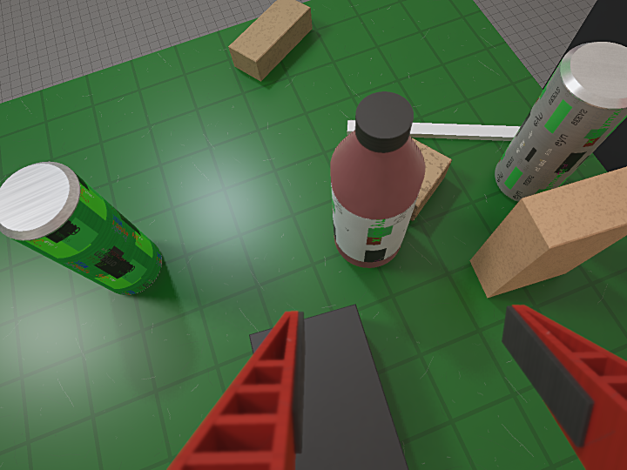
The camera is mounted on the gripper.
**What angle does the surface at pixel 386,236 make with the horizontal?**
90 deg.

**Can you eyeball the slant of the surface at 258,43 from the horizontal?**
0 deg.

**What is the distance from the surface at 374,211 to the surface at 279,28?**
27.5cm.

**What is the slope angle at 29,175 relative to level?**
0 deg.

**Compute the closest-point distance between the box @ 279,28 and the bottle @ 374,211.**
17.6cm.

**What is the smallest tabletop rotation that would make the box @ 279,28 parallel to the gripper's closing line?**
52 deg.

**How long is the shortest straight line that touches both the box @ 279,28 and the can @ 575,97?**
24.6cm.

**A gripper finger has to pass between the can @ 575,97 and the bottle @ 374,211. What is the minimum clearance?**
9.5cm.

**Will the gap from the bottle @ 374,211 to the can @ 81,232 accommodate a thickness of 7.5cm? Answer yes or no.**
Yes.

